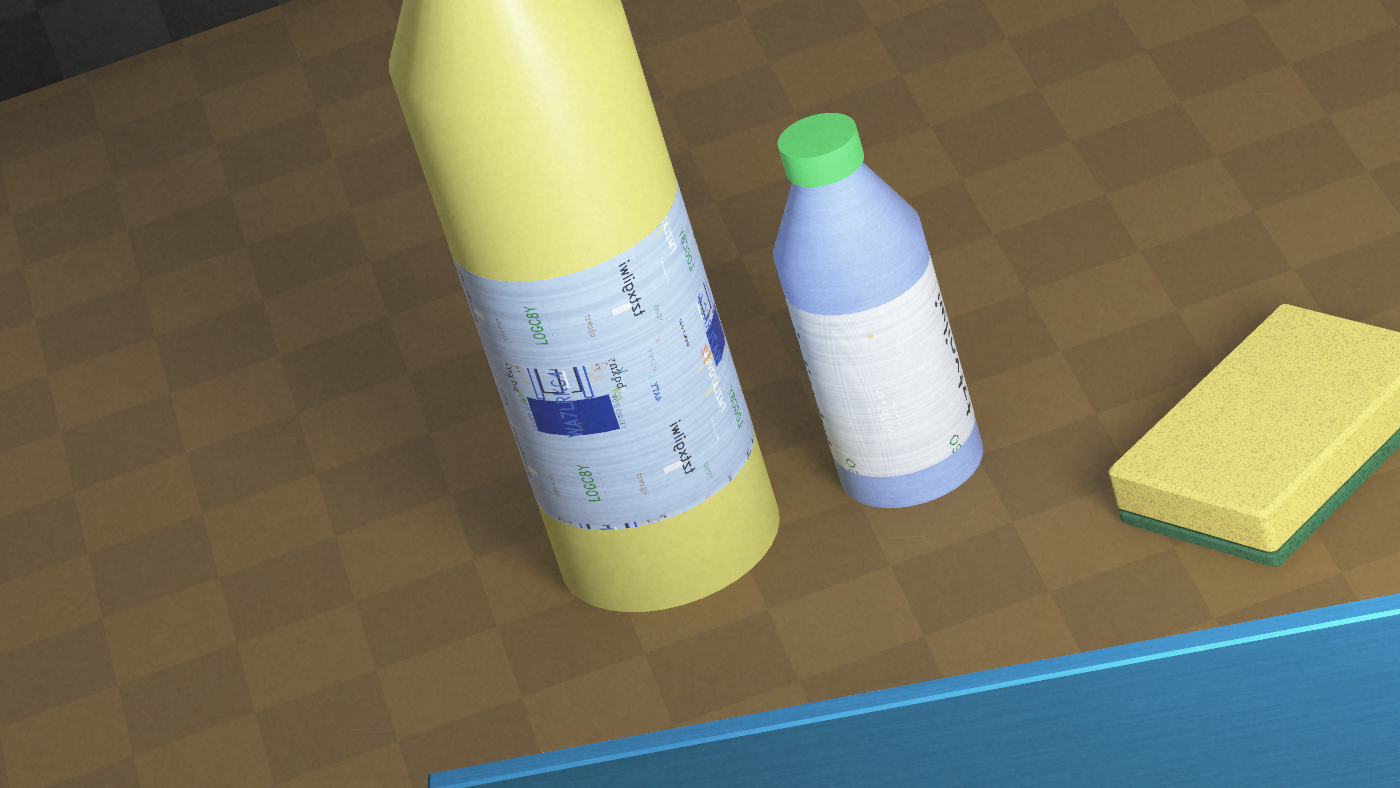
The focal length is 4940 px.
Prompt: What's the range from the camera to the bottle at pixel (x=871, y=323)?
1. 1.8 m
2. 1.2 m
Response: 1

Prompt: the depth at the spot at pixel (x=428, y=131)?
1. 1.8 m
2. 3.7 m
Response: 1

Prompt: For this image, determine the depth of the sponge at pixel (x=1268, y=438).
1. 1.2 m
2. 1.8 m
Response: 2

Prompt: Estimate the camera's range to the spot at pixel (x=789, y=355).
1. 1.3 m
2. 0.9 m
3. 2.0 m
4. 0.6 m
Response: 3

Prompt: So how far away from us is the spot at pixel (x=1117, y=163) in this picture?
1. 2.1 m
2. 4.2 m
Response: 1

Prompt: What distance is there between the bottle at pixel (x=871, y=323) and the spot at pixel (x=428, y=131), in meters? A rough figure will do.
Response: 0.2 m.

